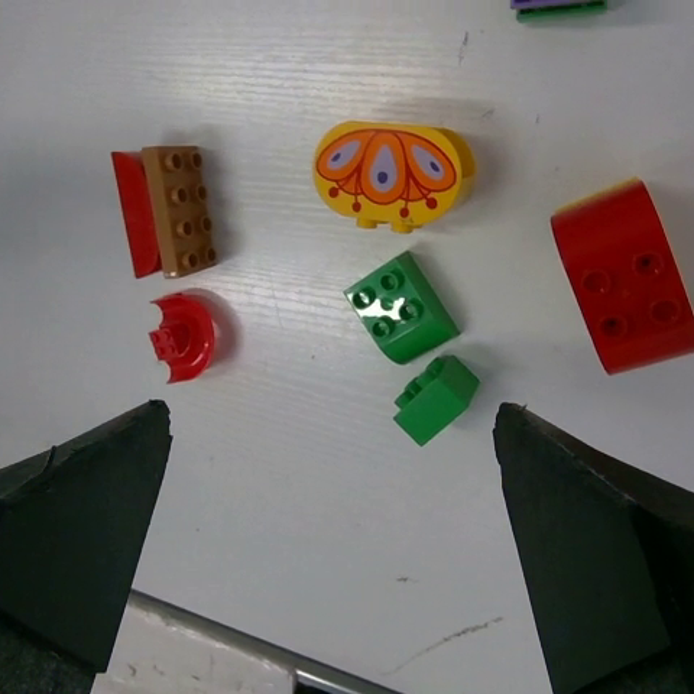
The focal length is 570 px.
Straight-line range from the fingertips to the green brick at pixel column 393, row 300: 4.7 in.
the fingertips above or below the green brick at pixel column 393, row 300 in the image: Below.
